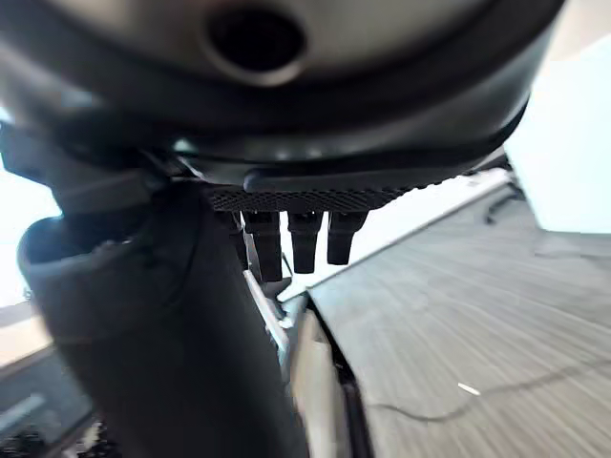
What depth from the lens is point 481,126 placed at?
0.199 feet

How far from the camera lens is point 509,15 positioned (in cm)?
4.7

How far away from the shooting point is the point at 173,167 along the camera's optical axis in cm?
5.7

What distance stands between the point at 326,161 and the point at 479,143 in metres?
0.03

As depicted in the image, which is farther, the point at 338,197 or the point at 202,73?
the point at 338,197

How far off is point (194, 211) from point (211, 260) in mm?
11

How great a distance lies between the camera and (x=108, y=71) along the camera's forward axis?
44 mm

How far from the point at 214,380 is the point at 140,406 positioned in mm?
15

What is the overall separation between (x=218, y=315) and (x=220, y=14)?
5.3cm

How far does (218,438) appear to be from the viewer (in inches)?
2.56

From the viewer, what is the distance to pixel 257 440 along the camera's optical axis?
0.07 m

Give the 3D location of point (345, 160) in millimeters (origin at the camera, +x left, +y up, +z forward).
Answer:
(-9, 17, 63)

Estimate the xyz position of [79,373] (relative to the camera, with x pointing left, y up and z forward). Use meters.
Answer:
(0.043, -0.026, 0.055)

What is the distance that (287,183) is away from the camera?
0.212 ft

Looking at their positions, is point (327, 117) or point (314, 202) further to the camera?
point (314, 202)

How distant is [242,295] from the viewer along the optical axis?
0.228 feet

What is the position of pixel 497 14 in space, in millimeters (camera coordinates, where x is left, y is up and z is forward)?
(-32, 37, 47)

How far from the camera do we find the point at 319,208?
87 mm

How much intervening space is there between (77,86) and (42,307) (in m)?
0.04

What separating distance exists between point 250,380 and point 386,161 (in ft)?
0.20

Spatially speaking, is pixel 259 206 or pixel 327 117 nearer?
pixel 327 117
